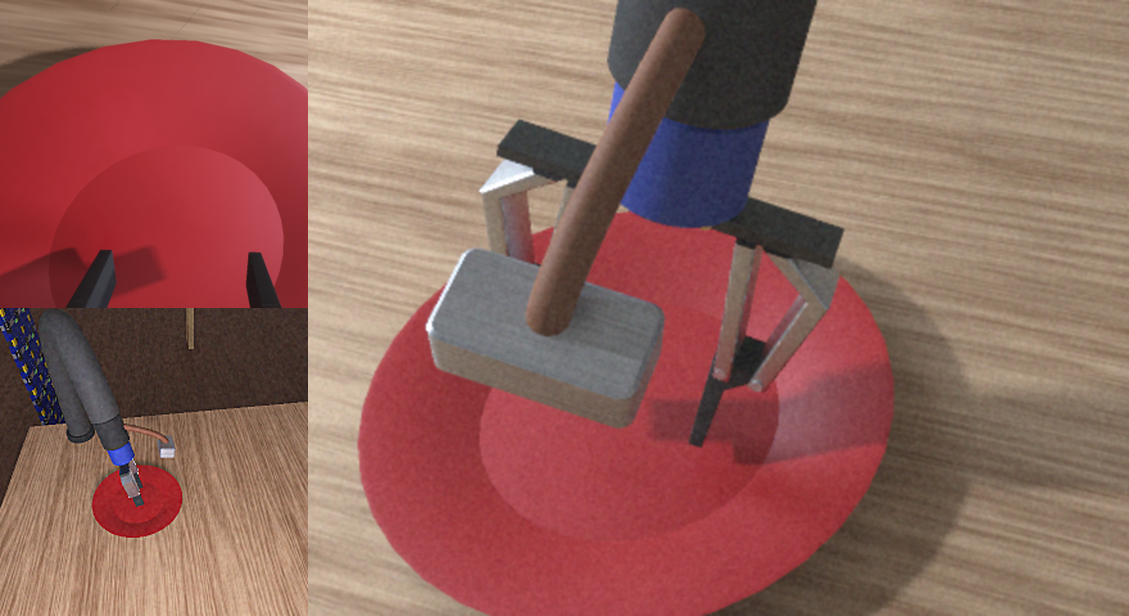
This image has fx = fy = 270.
- What's the distance from my viewpoint to the plate located at (148,187)?
A. 216 millimeters
B. 324 millimeters
C. 144 millimeters
- C.
- The plate located at (148,187) and the spot at pixel (264,170): distance?
A. 11 millimeters
B. 36 millimeters
C. 66 millimeters
D. 19 millimeters
- C.
- how far the spot at pixel (80,174) from the spot at pixel (150,27)
A. 55 millimeters
B. 80 millimeters
- B.
- Depth of the spot at pixel (133,4) from the viewer?
A. 251 millimeters
B. 71 millimeters
C. 133 millimeters
- C.
